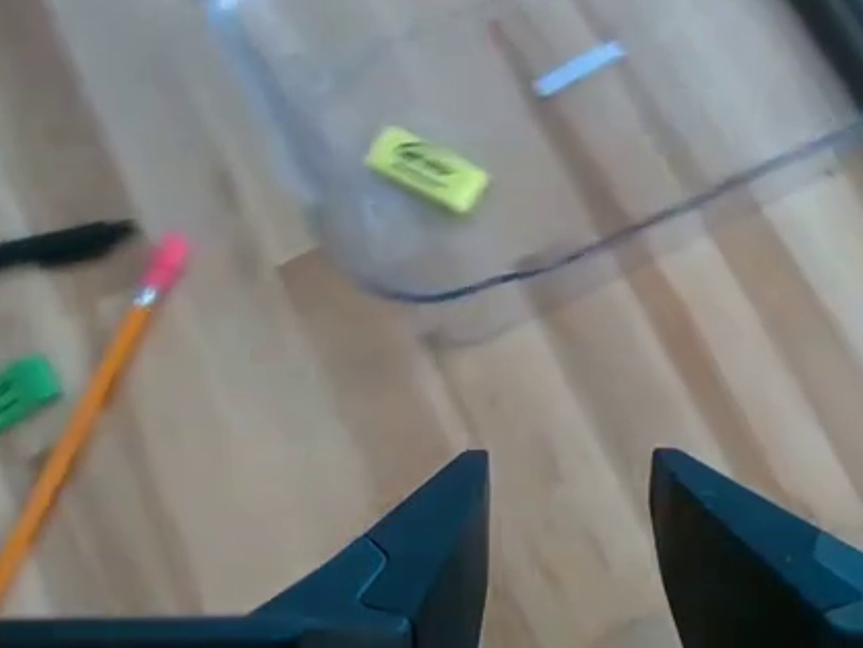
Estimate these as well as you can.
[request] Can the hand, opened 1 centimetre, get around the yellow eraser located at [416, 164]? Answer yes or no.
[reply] no
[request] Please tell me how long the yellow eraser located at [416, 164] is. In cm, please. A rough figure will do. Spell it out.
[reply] five centimetres
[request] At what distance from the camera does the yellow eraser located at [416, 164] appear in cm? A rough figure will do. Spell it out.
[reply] thirty centimetres
